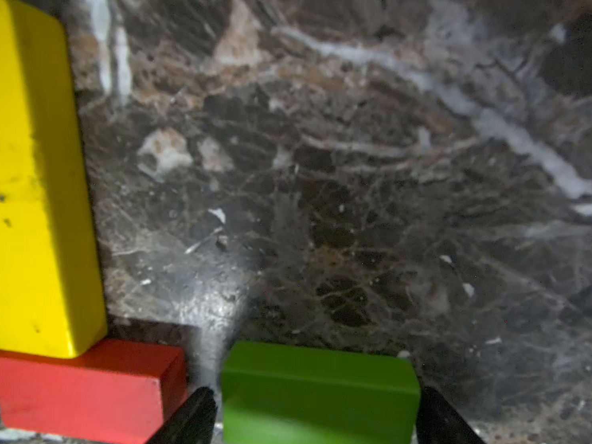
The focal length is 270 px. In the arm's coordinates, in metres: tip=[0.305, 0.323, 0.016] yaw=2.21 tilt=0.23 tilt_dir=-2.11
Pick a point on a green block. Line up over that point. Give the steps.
Green block: pixel (319, 396)
Going straight down, the gripper lands at: (314, 395)
Error right in the image ≈ 0.002 m
Error up in the image ≈ 0.011 m
Image right, in the arm's axes = (cos(yaw), sin(yaw)) = (cos(2.21), sin(2.21)) = (-0.597, 0.803)
Image up, in the arm's axes = (-sin(yaw), cos(yaw)) = (-0.803, -0.597)
Move = error right × image right + error up × image up = 0.002 × (-0.597, 0.803) + 0.011 × (-0.803, -0.597) = (-0.010, -0.005) m
New position = tip + move = (0.305, 0.323) + (-0.010, -0.005) = (0.295, 0.318) m
Length of the move = √((-0.010)² + (-0.005)²) = 0.011 m
Lined up before moving (within 0.02 m)? 0.011 < 0.02, so yes
